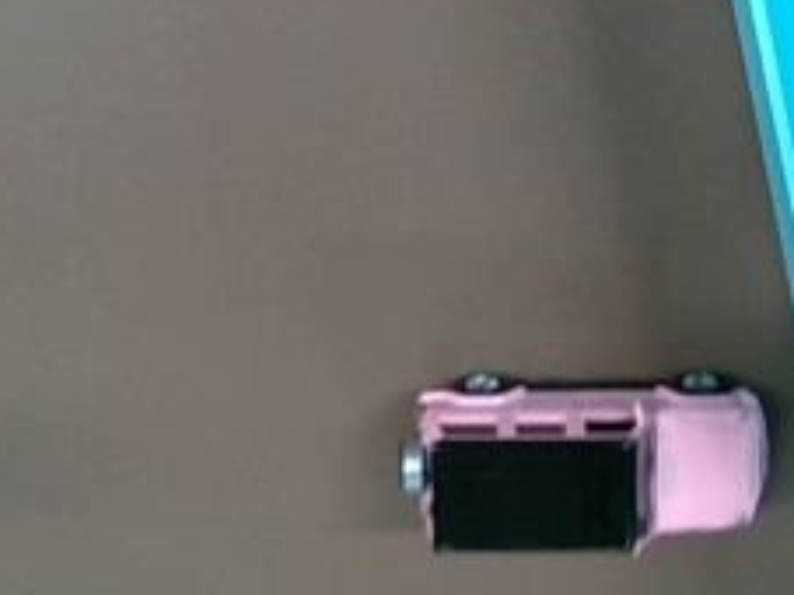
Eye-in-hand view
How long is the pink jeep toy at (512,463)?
About 129 mm.
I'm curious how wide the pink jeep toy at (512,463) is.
About 58 mm.
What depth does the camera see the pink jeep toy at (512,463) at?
About 470 mm.
